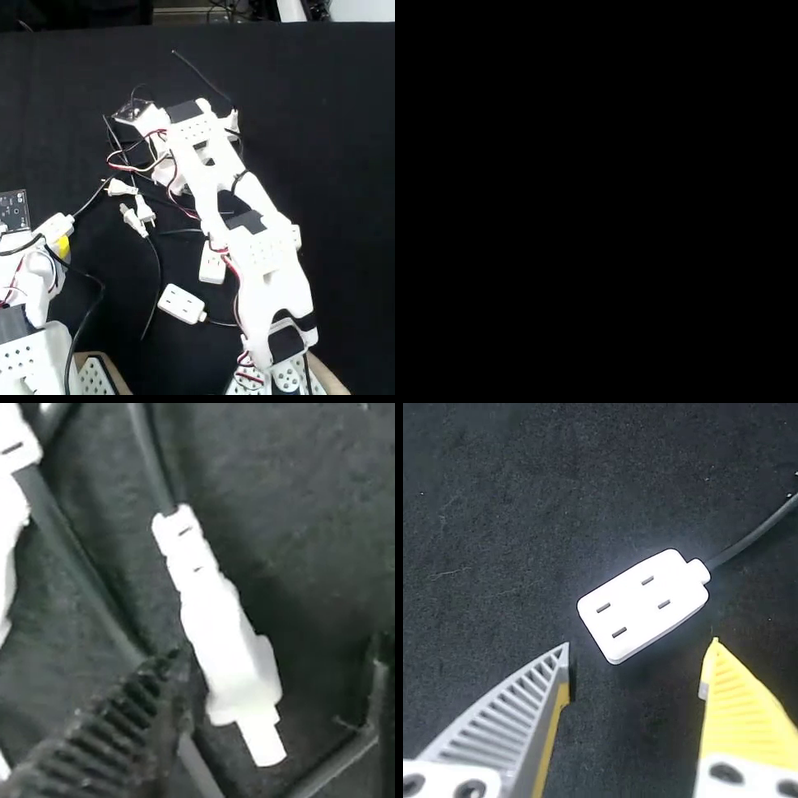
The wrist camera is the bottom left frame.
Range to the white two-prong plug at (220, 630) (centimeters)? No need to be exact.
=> 11 centimeters
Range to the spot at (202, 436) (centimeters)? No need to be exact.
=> 11 centimeters
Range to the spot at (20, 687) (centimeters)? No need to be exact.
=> 14 centimeters
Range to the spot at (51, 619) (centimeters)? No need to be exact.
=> 13 centimeters
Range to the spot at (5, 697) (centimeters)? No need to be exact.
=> 14 centimeters
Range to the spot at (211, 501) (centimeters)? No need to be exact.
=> 11 centimeters
